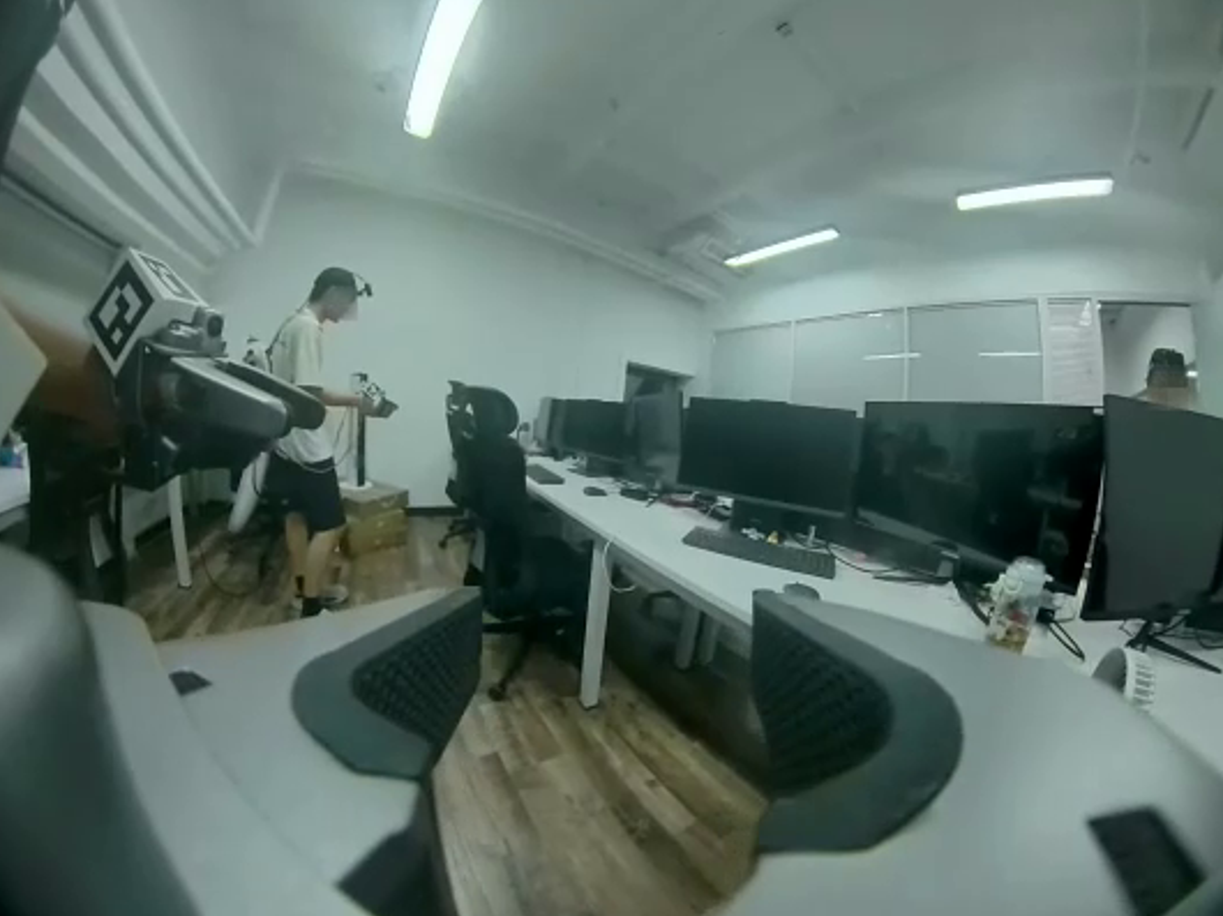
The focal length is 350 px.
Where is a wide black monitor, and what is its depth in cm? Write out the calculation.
Position in the image: (753, 451)
Edge pixels: (763, 502), (774, 403)
Size in pixels = √((774 − 763)² + (502 − 403)²) = 100 px
Actual size ≈ 31.4 cm
Depth = focal length × actual size ÷ size in pixels = 350 × 31.4 ÷ 100 = 109.9 cm
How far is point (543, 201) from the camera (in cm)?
313.1
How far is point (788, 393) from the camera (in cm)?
361.0
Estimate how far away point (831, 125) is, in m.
2.04
